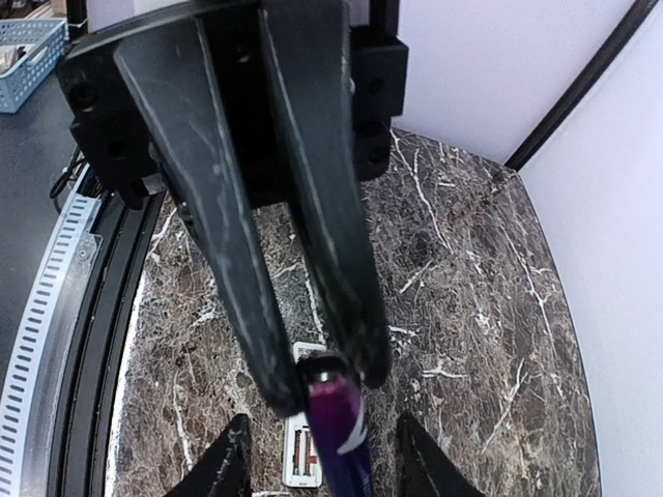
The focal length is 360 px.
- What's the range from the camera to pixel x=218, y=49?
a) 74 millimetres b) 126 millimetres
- a
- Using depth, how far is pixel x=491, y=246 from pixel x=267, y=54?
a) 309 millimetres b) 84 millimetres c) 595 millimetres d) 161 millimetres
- c
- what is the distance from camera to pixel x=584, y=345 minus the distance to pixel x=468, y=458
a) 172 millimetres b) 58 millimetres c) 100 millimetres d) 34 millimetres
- a
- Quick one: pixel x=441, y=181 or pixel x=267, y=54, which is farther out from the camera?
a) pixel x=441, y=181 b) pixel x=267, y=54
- a
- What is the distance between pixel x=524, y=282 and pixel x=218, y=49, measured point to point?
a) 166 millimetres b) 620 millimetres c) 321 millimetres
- b
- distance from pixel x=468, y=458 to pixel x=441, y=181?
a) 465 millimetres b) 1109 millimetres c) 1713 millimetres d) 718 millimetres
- a
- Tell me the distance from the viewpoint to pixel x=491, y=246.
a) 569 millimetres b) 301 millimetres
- a
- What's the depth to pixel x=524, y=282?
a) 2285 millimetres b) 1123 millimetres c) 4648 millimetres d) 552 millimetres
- d
